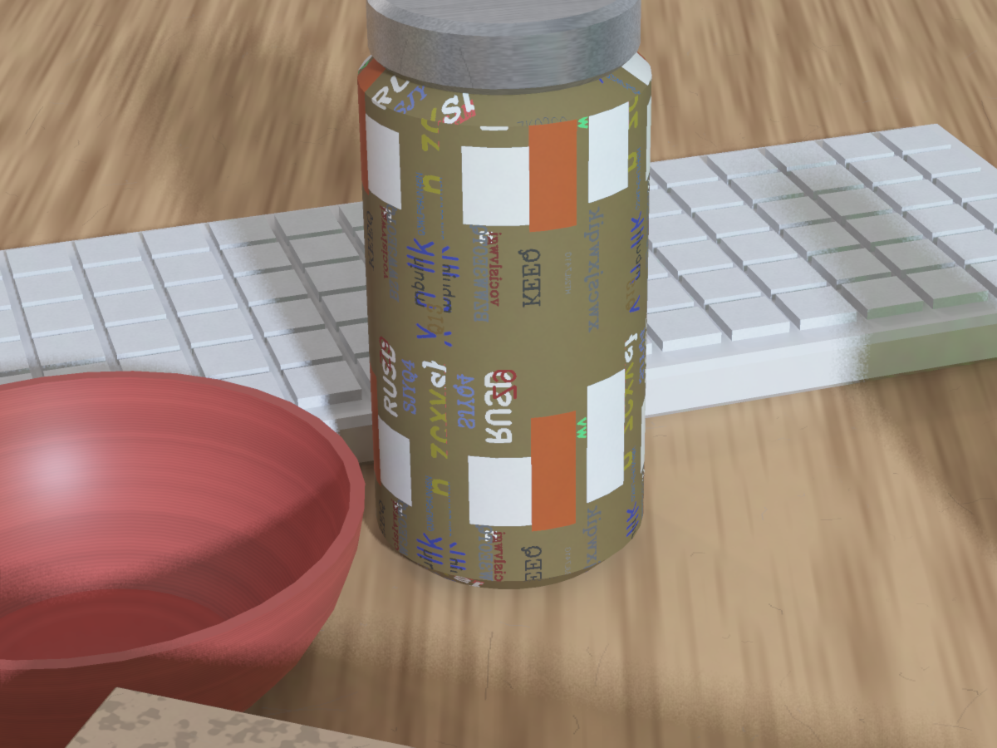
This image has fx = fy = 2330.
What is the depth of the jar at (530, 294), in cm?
49.9
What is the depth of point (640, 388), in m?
0.514
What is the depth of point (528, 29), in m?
0.458
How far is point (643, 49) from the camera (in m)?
0.833
